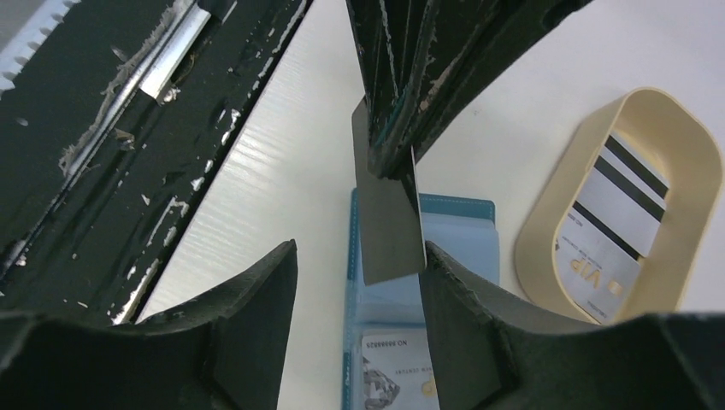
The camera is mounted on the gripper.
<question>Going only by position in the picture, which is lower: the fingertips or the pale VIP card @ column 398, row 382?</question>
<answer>the pale VIP card @ column 398, row 382</answer>
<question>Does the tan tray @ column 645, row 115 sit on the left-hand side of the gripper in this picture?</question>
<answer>no</answer>
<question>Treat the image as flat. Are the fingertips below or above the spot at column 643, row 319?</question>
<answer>above</answer>
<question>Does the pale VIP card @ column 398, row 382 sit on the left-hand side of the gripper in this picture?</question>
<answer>no</answer>
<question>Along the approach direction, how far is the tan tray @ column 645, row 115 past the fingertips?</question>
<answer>about 6.2 in</answer>
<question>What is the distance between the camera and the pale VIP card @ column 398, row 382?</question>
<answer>about 8.4 in</answer>
